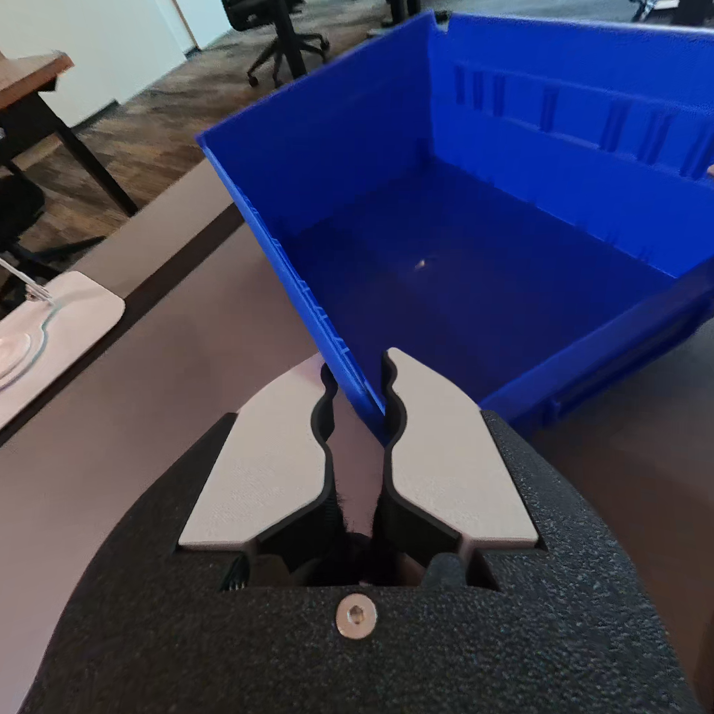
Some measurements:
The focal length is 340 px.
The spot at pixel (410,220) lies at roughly 0.31 m from the camera.
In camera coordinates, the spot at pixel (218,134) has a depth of 0.27 m.
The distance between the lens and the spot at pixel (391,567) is 0.16 m.
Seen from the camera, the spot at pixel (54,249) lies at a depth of 1.75 m.
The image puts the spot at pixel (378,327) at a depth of 0.25 m.
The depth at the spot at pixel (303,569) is 0.17 m.
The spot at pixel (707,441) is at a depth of 0.16 m.
